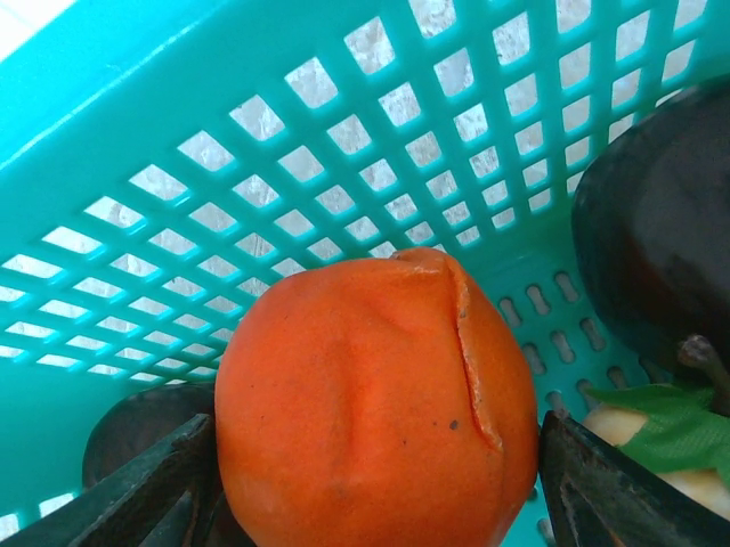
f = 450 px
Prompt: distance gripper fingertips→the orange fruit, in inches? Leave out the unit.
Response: 0.7

